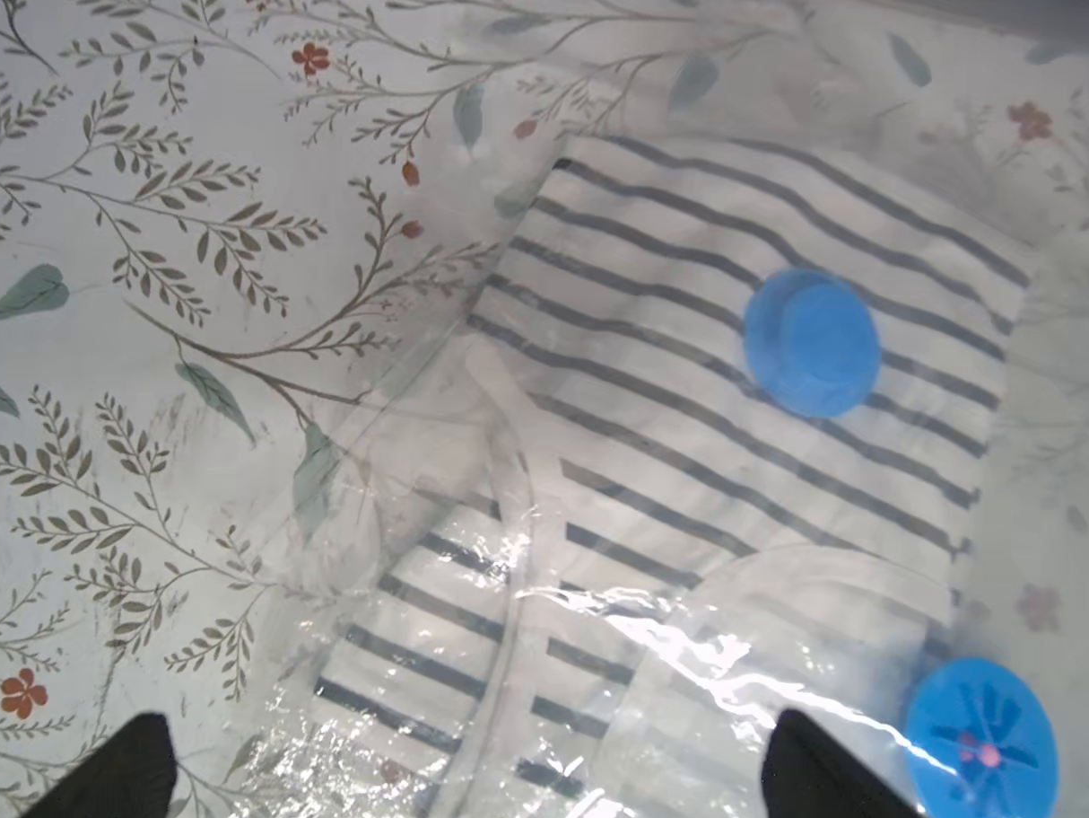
I'm curious how wide the blue cap located at 815,355 is. Measure in centimetres. Just the number.
4.9
The blue cap located at 815,355 from the grey-striped cloth located at 492,658, distance? Measure in centimetres. Just the number.
15.6
